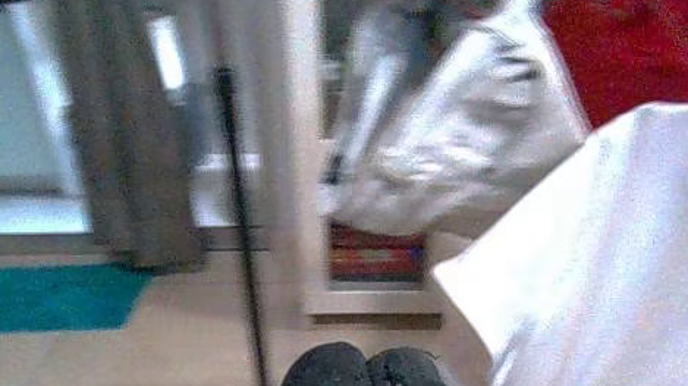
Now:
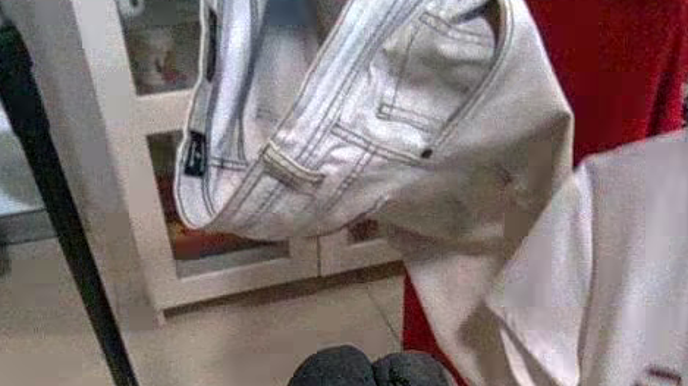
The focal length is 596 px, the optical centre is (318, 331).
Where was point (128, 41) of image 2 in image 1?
[326, 100]
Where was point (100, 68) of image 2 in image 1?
[302, 118]
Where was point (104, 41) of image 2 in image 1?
[309, 100]
